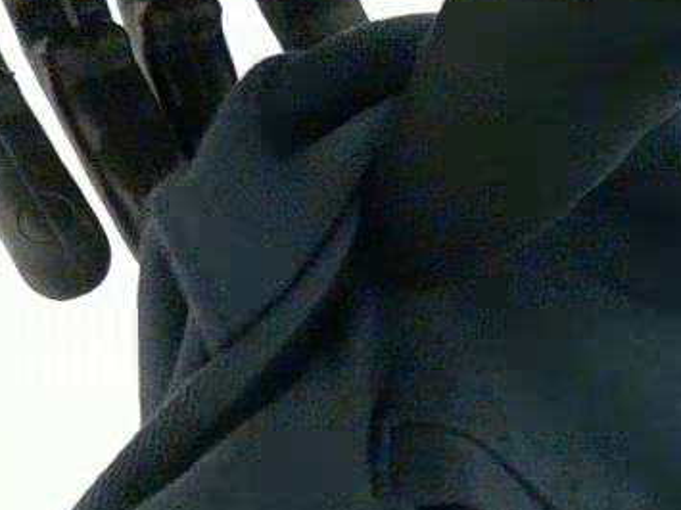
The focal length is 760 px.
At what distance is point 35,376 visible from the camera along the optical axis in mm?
451

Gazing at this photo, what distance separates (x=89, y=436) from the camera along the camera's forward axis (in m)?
0.455

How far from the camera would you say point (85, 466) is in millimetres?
453

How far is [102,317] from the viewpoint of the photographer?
0.464 metres

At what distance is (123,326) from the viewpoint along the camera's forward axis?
0.466 meters

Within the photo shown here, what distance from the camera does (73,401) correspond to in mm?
455
